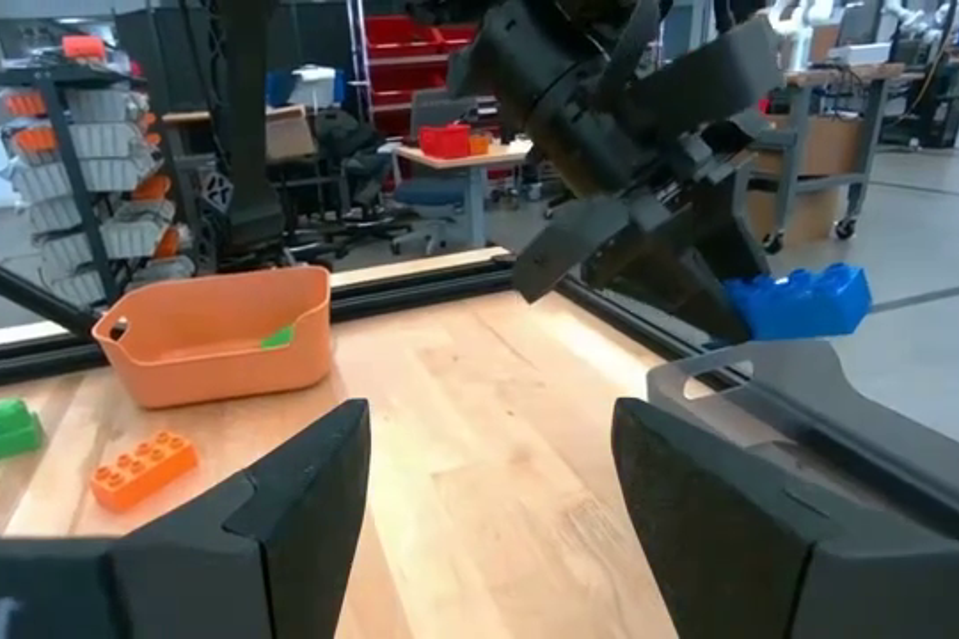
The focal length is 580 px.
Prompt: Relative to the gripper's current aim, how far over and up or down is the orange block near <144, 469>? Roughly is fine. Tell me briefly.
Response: Correction is 213 millimeters left and 179 millimeters down.

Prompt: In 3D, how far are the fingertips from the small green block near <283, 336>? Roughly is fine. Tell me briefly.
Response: I estimate 437 millimeters.

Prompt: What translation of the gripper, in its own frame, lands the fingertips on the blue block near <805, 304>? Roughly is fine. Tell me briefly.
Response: Shift 153 millimeters right, 26 millimeters down and 145 millimeters forward.

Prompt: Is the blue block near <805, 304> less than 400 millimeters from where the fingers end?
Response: yes

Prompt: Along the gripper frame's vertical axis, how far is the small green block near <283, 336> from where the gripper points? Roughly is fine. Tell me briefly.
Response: Shift 138 millimeters down.

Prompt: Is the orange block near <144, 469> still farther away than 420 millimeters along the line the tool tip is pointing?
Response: no

